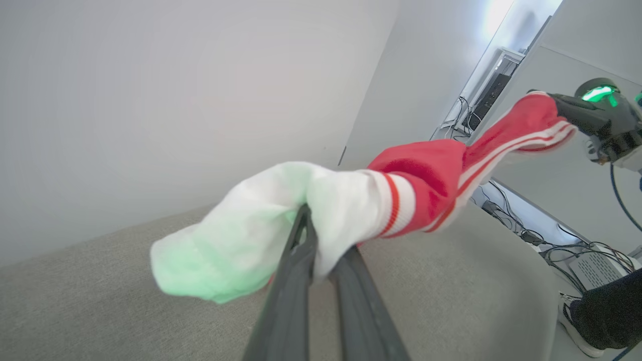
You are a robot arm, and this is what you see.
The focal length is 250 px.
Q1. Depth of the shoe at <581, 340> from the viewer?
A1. 39.9 centimeters.

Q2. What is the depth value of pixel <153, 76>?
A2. 33.7 centimeters.

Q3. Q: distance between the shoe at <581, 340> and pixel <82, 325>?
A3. 73.2 centimeters.

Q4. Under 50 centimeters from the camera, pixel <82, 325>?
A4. Yep.

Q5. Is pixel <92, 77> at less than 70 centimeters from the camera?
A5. Yep.

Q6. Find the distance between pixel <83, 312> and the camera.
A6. 25.2 centimeters.

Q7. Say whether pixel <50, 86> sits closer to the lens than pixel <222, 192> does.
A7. Yep.

